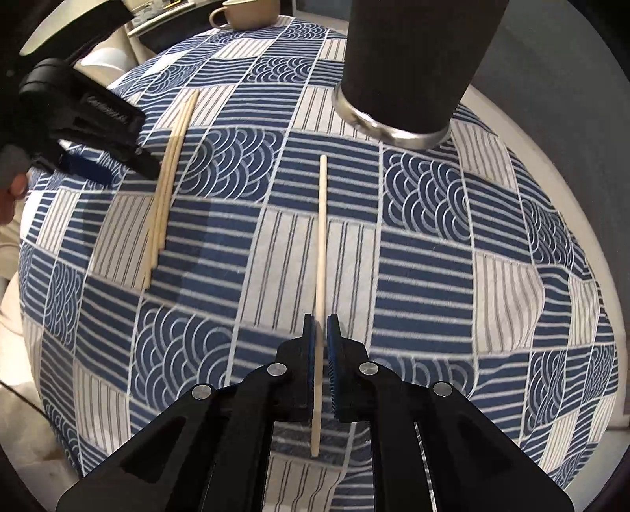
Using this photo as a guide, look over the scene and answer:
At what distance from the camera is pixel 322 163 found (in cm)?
16.4

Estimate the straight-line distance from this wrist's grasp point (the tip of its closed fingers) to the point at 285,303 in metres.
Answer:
0.023

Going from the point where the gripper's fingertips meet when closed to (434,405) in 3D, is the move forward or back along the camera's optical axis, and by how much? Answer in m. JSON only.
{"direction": "back", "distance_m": 0.071}

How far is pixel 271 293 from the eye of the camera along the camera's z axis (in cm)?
13.7

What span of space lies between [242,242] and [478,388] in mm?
184

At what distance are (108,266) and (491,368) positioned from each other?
11.45 inches

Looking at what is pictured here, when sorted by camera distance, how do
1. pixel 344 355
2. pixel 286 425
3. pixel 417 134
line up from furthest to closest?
pixel 417 134 → pixel 286 425 → pixel 344 355

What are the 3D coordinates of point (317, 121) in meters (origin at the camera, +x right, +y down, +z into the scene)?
(0.002, -0.118, 0.179)

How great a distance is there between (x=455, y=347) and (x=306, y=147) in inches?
6.86

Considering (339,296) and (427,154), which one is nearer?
(339,296)

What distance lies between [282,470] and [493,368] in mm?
152

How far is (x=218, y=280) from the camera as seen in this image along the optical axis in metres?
0.138

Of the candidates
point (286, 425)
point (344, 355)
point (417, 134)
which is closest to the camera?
point (344, 355)

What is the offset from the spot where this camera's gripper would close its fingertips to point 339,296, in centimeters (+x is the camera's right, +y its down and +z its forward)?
(1.3, -1.7, 0.8)

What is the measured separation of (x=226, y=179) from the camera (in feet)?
0.524

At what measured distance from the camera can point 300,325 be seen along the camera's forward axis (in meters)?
0.132

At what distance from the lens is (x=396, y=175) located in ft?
0.534

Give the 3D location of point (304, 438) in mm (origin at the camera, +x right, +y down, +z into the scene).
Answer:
(-6, 101, 112)

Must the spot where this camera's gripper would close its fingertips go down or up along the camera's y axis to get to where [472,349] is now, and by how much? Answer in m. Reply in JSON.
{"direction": "down", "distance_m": 0.021}

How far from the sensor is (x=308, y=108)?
0.184 metres

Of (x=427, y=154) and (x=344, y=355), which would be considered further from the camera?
(x=427, y=154)

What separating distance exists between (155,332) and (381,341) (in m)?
0.140

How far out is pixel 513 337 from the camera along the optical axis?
0.419ft

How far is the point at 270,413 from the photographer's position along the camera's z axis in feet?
0.198

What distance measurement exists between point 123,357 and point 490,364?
25.3 cm

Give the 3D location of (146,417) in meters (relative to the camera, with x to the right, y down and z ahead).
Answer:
(-0.113, 0.104, 0.108)

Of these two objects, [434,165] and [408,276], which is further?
[434,165]
